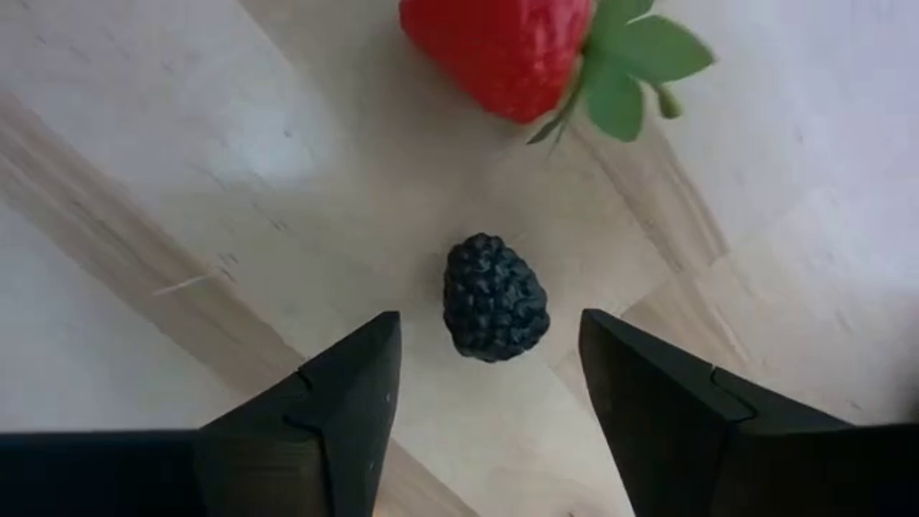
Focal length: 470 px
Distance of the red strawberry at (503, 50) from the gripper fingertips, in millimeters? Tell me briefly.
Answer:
The Euclidean distance from the gripper fingertips to the red strawberry at (503, 50) is 62 mm.
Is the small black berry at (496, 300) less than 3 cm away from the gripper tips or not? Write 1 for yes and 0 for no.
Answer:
1
